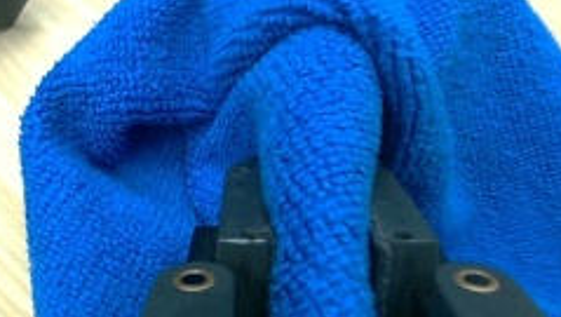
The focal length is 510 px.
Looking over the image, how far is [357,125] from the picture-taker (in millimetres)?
89

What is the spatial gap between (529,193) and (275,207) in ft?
0.25

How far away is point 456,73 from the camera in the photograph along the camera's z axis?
12.5 centimetres

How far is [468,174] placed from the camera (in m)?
0.13

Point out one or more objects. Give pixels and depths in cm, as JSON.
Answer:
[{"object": "cloth", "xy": [327, 38], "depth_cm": 9.9}]

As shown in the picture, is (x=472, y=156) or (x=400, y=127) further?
(x=472, y=156)

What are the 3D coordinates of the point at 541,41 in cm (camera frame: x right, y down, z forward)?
(6.1, -2.7, 12.2)

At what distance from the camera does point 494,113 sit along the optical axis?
0.418 feet

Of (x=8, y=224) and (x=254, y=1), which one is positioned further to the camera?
(x=8, y=224)

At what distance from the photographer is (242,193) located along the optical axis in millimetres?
90

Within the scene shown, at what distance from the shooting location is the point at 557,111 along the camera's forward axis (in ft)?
0.40

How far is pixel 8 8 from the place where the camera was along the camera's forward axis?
0.21 metres

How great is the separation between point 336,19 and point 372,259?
4.7cm

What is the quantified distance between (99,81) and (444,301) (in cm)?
9.1

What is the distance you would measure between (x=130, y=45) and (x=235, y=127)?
0.105 feet

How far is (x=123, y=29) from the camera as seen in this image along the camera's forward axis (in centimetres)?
11.8

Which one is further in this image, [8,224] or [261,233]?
[8,224]

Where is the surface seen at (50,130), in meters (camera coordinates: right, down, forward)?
(-0.055, -0.007, 0.121)
